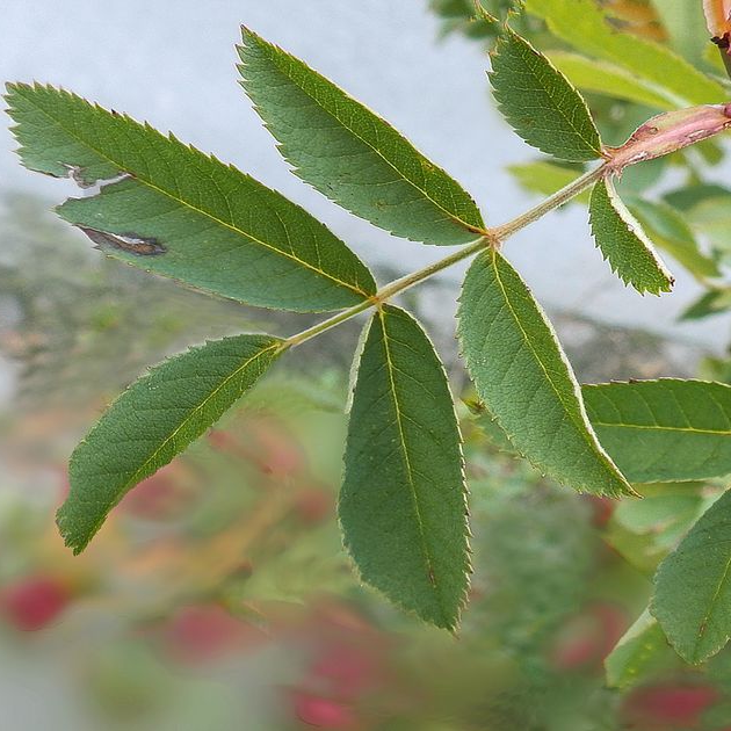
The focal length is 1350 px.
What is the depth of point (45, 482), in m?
0.234
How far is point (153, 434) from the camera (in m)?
0.125
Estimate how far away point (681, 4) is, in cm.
20.1
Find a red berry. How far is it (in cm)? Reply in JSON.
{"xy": [30, 602], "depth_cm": 21.6}
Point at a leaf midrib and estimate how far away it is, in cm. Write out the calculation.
Location: (192, 205)
Opposite edges: (21, 98), (369, 296)
Span in pixels = √((369 − 21)² + (296 − 98)²) = 400 px
Physical span ≈ 3.7 cm
Distance = focal length × physical span / span in pixels = 1350 × 3.7 / 400 = 12.5 cm
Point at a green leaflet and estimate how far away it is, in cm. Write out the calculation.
Location: (183, 209)
Opposite edges: (9, 111), (361, 299)
Span in pixels = √((361 − 9)² + (299 − 111)²) = 399 px
Physical span ≈ 3.7 cm
Distance = focal length × physical span / span in pixels = 1350 × 3.7 / 399 = 12.5 cm
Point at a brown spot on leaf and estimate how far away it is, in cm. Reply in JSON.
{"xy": [124, 243], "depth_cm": 12.5}
